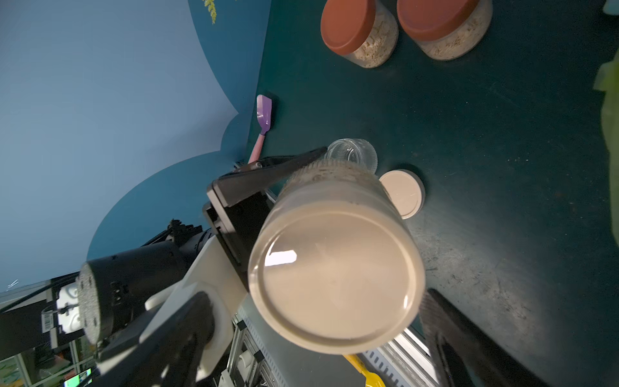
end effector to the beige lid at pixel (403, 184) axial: 10.2 in
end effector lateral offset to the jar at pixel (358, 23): right 2.4 in
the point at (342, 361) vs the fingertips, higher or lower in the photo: lower
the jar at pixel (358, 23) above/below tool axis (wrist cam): up 5.3 in
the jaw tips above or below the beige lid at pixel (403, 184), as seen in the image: below
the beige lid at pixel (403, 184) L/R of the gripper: right
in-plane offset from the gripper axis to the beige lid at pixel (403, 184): right 6.0 in and down 3.1 in
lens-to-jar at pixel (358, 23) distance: 11.4 in
